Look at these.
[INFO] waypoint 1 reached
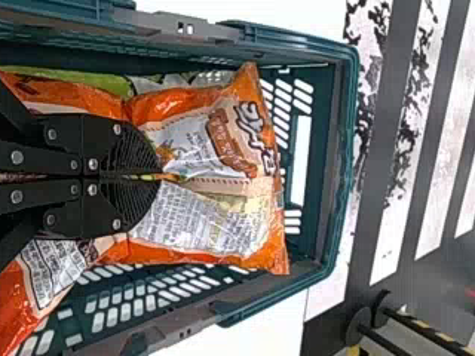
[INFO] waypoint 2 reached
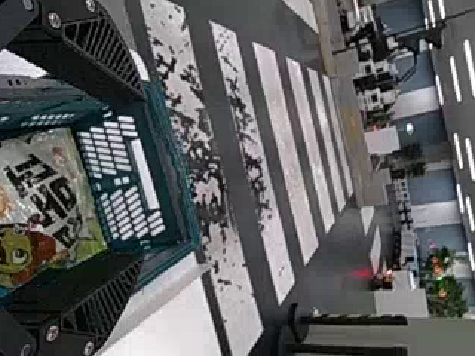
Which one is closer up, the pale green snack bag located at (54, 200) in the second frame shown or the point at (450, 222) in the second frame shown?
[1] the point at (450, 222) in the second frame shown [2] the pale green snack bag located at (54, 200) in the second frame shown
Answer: 2
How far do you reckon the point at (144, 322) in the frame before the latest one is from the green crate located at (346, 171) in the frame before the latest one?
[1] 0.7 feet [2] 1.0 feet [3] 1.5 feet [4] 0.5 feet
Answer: 1
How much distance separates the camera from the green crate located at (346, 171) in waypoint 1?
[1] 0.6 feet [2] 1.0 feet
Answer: 2
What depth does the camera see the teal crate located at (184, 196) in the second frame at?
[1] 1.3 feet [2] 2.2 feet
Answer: 1
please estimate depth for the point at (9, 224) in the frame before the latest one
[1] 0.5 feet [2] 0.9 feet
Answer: 1
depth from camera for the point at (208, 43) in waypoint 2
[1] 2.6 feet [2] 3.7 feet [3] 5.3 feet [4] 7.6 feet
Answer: 4
